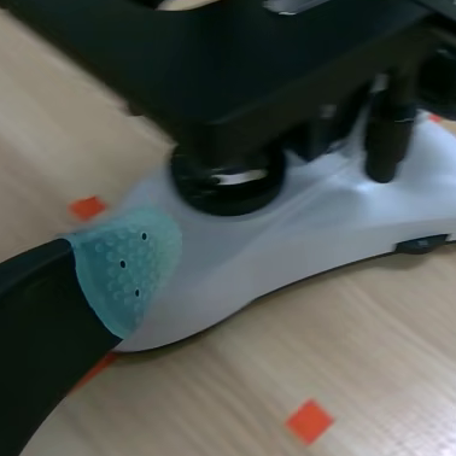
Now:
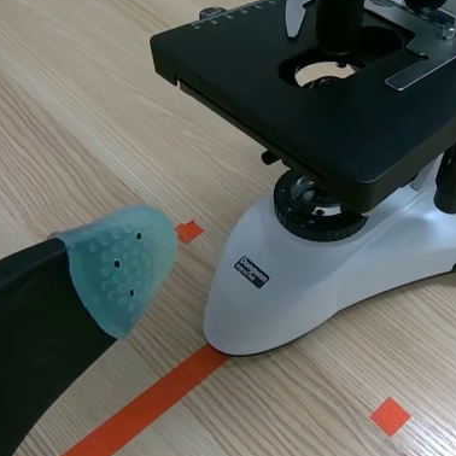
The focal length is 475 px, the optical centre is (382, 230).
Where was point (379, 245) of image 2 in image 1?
[297, 221]
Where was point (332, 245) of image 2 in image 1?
[238, 219]
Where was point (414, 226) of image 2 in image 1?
[342, 198]
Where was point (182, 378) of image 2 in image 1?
hidden
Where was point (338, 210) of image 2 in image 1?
[242, 178]
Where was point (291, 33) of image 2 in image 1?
out of view
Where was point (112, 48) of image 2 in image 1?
hidden
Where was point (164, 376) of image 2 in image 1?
hidden
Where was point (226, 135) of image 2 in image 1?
hidden
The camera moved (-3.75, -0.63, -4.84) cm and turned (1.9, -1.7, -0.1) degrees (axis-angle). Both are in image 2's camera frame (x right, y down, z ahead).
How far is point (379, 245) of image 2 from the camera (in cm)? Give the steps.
In image 1: (297, 221)
Lens distortion: small
Corrected for the turn = (297, 221) rotated by (-1.9, 1.7, 0.1) degrees = (311, 237)
Shift in x = 311 - 379 = -68 px
Pixels from centre = 311 - 382 = -71 px
Depth = (focal length · move right - pixels from centre · move ahead) / shift = (475 · (-3.75) - (-71) · (-4.84)) / (-68) = (-1781.25 - 343.64) / (-68) = -2124.89 / (-68) = 31.2 cm
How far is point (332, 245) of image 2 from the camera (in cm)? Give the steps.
In image 1: (238, 219)
Lens distortion: small
Corrected for the turn = (238, 219) rotated by (-1.9, 1.7, 0.1) degrees = (253, 235)
Shift in x = 253 - 332 = -79 px
Pixels from centre = 253 - 382 = -129 px
Depth = (focal length · move right - pixels from centre · move ahead) / shift = (475 · (-3.75) - (-129) · (-4.84)) / (-79) = (-1781.25 - 624.36) / (-79) = -2405.61 / (-79) = 30.5 cm
